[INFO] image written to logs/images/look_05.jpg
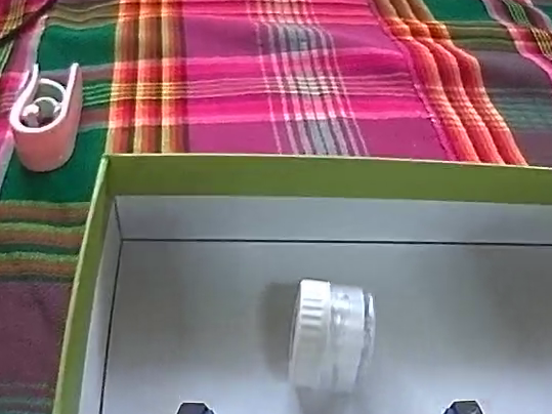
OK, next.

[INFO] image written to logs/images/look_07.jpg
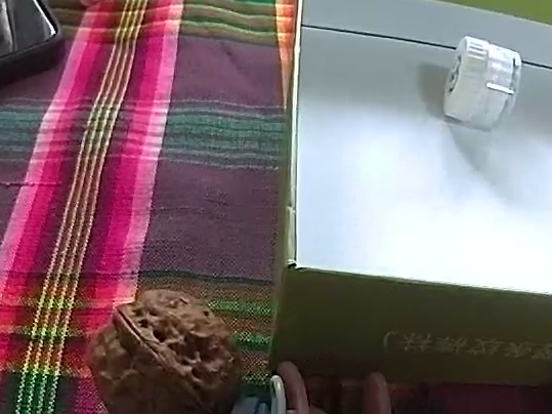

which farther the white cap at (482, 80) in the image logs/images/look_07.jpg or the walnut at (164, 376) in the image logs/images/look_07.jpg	The white cap
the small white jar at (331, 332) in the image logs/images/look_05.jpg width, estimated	2.0 cm
